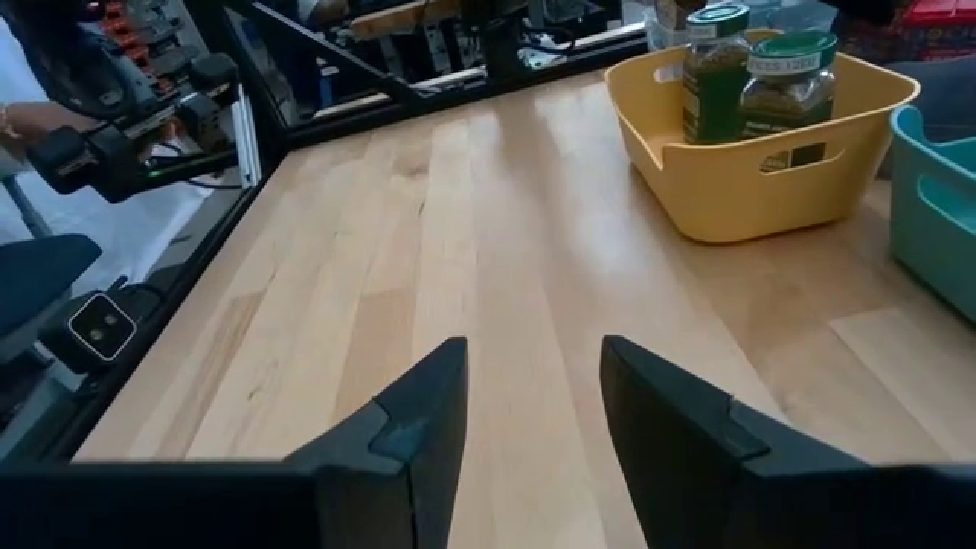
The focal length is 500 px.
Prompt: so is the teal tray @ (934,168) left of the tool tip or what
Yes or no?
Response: No.

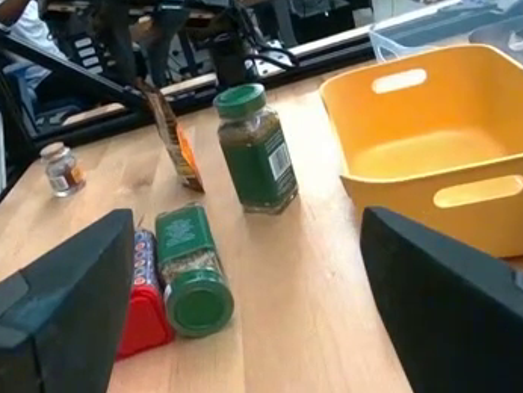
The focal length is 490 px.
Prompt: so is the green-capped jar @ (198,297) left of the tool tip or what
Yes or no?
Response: Yes.

